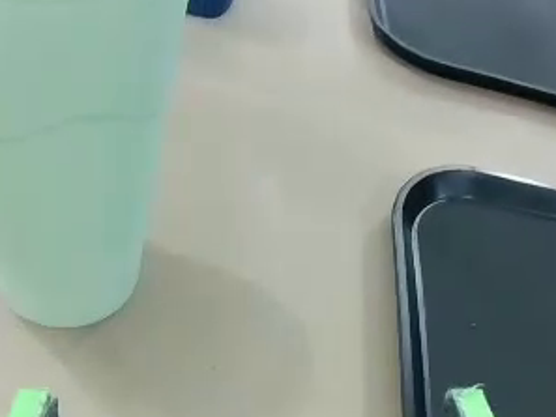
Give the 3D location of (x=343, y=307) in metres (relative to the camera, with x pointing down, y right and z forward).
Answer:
(0.046, 0.031, 0.315)

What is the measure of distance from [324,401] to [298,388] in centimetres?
1.2

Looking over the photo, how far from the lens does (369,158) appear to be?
1.319 feet

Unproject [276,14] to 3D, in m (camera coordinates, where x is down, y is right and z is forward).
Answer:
(-0.152, -0.001, 0.513)

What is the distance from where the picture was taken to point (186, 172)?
14.21 inches

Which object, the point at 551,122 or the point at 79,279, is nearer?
the point at 79,279

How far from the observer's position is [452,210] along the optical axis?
378mm

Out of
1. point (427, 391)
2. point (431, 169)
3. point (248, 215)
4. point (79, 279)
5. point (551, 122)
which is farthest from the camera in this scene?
point (551, 122)

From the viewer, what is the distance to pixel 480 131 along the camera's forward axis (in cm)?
45.0

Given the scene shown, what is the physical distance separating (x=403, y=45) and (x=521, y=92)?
0.324 feet

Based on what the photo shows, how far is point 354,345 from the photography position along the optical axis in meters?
0.301

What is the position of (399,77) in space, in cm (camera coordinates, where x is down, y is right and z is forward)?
(-9.5, 8.8, 47.9)

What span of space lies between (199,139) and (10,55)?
0.211m

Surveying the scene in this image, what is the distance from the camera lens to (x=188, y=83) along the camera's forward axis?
424 millimetres

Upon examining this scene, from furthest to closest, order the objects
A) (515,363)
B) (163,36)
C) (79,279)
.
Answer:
(515,363)
(79,279)
(163,36)

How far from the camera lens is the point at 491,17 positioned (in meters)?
0.587

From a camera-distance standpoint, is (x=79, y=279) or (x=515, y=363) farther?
(x=515, y=363)

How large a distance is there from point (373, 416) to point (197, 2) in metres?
0.328

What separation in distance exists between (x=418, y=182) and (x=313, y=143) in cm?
6.9

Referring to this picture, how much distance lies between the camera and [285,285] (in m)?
0.318

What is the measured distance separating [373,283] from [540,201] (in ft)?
0.439

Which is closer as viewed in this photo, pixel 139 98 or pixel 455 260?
pixel 139 98

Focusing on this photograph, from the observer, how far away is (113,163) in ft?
0.716
